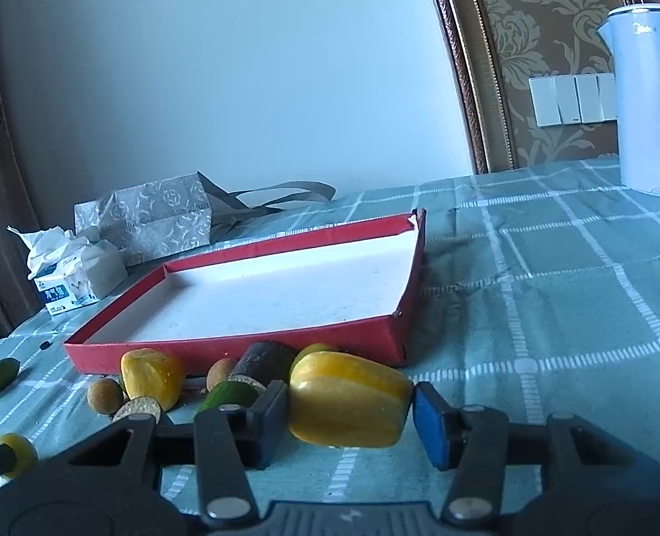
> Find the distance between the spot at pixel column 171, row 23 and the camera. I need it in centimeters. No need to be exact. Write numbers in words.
seventy-seven centimetres
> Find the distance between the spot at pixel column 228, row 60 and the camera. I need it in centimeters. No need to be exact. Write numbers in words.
seventy-nine centimetres
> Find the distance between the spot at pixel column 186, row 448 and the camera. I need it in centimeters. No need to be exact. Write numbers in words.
eight centimetres
